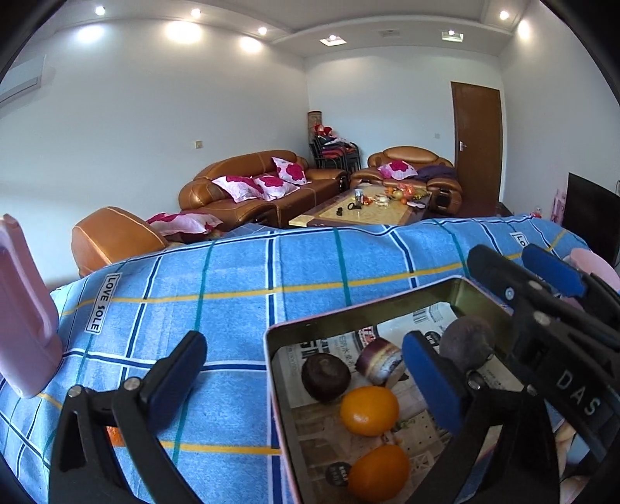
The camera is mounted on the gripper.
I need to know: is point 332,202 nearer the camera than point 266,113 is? yes
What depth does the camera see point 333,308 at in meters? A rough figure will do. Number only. 0.2
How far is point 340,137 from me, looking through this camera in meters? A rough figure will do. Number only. 3.8
